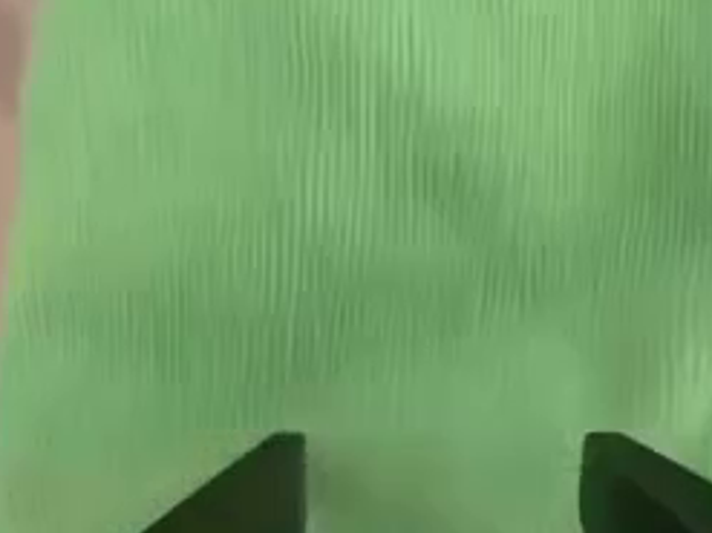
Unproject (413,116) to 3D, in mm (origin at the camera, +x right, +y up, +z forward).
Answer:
(12, 30, 188)

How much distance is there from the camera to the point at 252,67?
0.187 metres

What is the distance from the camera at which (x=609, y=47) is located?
0.188 m

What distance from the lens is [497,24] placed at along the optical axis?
0.611 feet

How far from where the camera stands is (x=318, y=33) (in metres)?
0.185

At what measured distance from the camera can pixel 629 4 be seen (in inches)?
7.35

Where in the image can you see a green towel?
[422,275]

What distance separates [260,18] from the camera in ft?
0.608

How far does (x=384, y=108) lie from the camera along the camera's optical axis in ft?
0.615

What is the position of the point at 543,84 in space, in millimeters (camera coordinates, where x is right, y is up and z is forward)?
(38, 36, 189)

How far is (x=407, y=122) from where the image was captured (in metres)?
0.188
